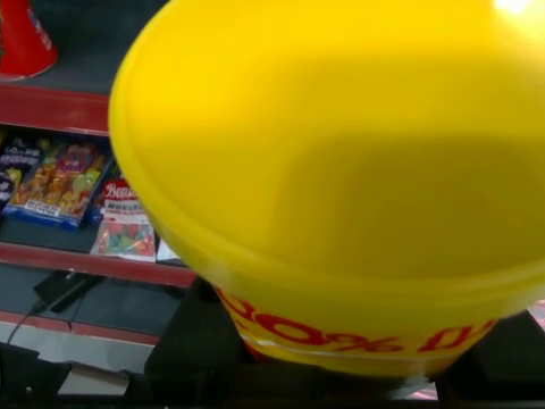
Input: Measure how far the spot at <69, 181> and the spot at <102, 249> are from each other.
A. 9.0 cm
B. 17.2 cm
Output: B
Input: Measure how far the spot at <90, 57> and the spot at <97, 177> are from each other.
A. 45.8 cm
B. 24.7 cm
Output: A
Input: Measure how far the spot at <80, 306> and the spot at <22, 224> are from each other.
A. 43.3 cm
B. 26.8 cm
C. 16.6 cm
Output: A
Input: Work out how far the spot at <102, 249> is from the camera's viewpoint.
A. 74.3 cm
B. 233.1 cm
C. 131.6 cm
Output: A
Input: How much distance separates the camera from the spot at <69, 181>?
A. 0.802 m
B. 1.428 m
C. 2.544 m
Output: A
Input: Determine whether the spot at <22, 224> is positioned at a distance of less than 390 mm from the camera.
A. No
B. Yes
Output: A
